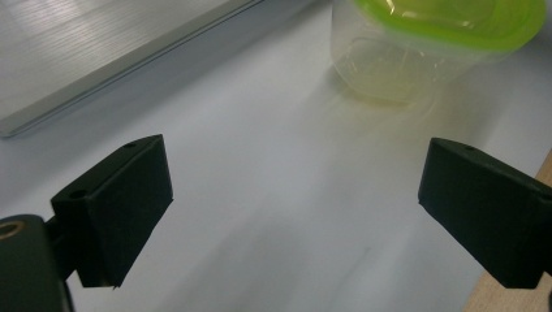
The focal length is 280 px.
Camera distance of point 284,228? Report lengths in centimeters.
14.4 centimeters
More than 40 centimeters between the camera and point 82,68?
nope
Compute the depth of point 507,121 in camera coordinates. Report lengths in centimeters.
18.5 centimeters
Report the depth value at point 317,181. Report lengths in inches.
6.2 inches
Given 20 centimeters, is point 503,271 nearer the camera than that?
yep
